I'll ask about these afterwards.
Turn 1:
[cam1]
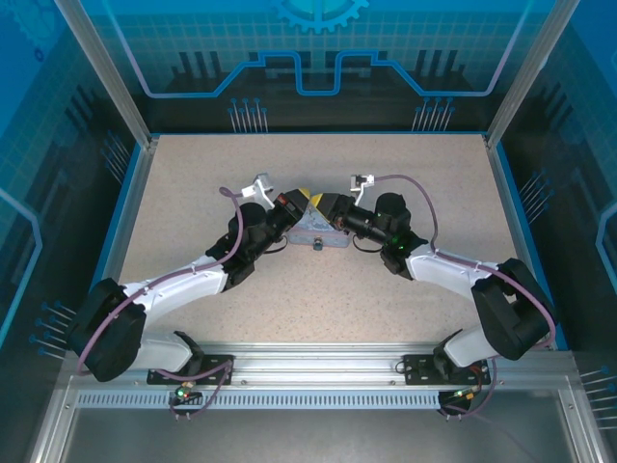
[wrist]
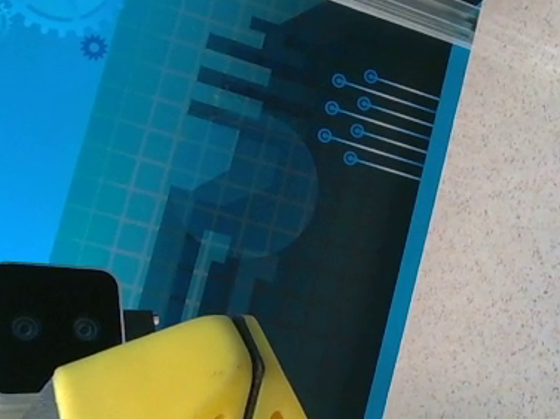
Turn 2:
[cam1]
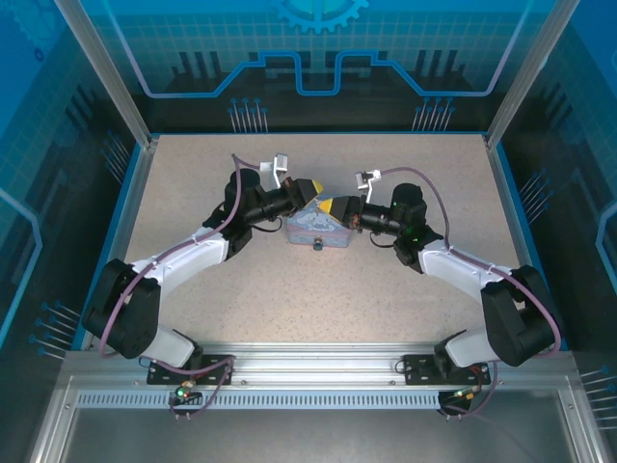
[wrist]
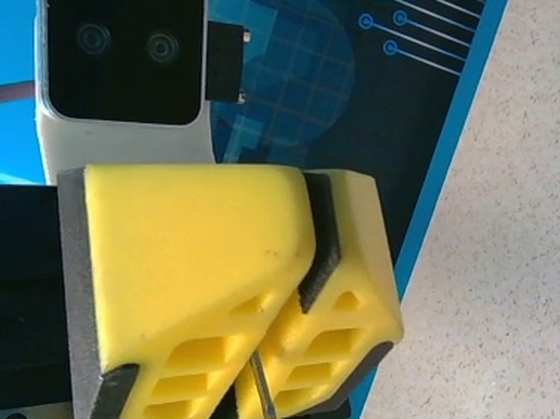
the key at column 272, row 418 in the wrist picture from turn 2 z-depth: 3.8 in
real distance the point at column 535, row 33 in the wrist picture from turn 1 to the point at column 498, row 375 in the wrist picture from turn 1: 12.8 in
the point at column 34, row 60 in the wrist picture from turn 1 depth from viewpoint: 27.1 in
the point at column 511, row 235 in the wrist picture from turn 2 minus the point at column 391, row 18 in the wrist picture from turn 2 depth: -9.1 in
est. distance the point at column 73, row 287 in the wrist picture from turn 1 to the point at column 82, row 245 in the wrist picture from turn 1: 20.3 in
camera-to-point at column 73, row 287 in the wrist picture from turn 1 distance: 7.2 in
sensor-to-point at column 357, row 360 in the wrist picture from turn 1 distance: 28.2 in
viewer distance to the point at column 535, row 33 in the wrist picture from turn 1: 22.2 in
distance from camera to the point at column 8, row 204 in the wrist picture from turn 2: 5.4 in
